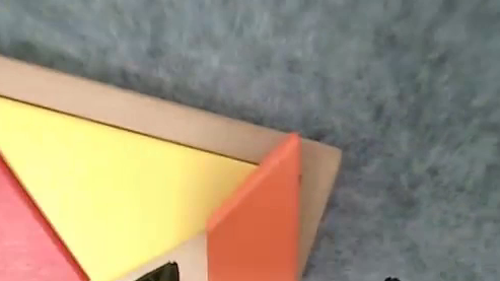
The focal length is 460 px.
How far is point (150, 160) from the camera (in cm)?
13.1
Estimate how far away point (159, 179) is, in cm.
13.2
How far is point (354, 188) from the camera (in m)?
0.142
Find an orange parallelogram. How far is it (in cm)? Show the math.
Location: (256, 253)
Endpoints: (208, 252), (297, 254)
Size in pixels = √((297 - 208)² + (254 - 252)²) = 89 px
Physical size ≈ 2.2 cm
Distance = focal length × physical size / size in pixels = 460 × 2.2 / 89 = 11.4 cm
